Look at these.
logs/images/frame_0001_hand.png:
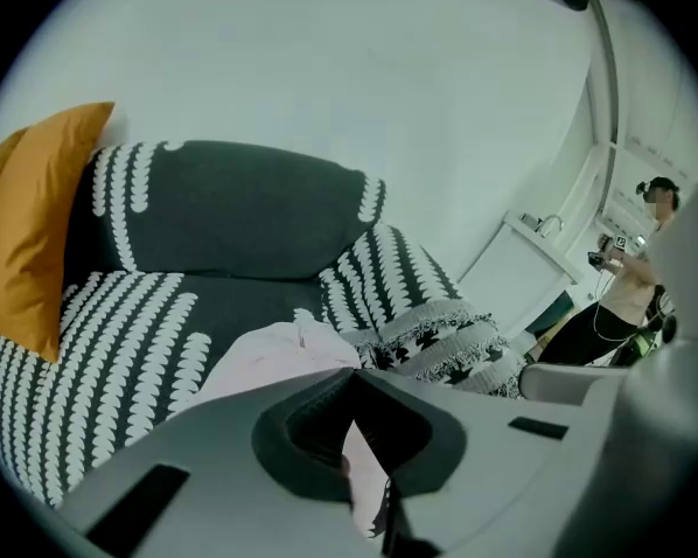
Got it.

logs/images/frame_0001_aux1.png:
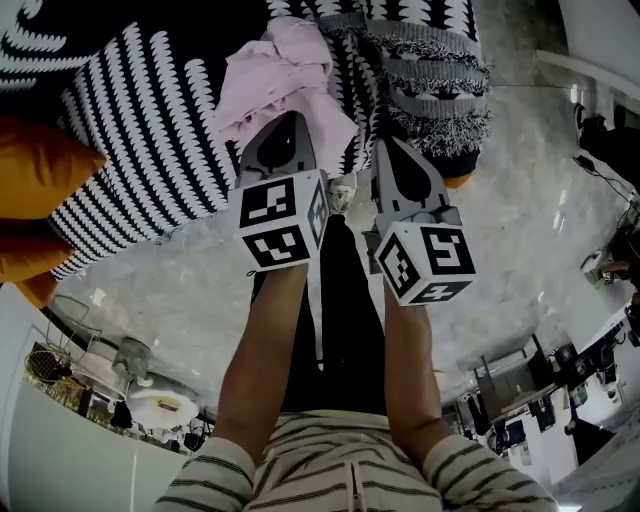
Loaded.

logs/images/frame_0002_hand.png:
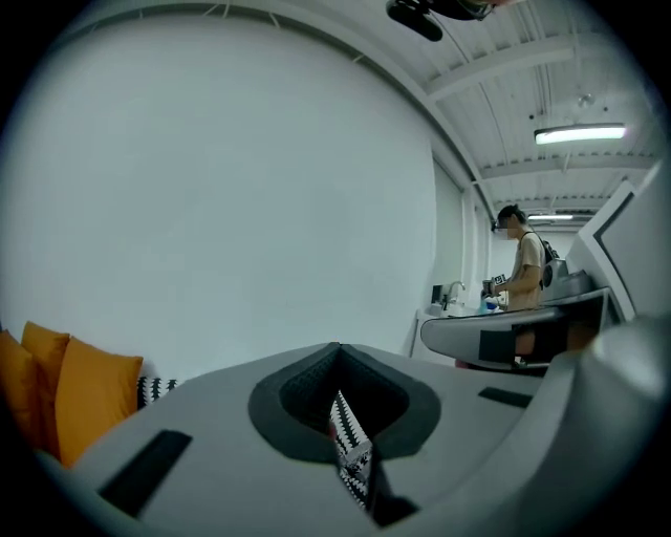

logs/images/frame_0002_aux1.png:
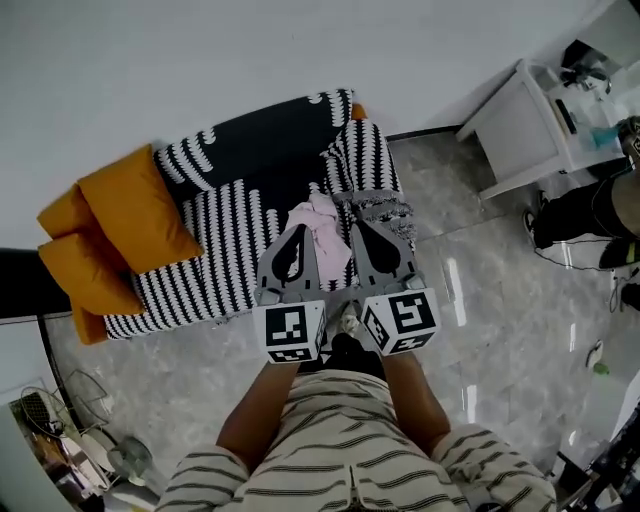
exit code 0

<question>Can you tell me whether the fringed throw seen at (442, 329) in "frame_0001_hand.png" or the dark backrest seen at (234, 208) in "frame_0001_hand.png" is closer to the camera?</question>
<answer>the fringed throw</answer>
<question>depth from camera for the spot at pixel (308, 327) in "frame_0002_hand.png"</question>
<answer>57.5 cm</answer>
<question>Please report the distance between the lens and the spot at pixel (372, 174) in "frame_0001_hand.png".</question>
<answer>43.9 cm</answer>
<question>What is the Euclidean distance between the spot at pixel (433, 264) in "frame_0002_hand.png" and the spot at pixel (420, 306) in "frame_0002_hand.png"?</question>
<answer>35.2 cm</answer>
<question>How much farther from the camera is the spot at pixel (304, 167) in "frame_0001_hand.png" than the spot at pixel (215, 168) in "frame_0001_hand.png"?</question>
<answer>7.8 cm</answer>
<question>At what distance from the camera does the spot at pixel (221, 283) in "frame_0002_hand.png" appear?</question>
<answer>41.2 cm</answer>
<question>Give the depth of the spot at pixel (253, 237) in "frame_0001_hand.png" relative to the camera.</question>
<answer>35.2 cm</answer>
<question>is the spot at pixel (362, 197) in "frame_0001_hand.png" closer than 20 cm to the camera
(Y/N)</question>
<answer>N</answer>
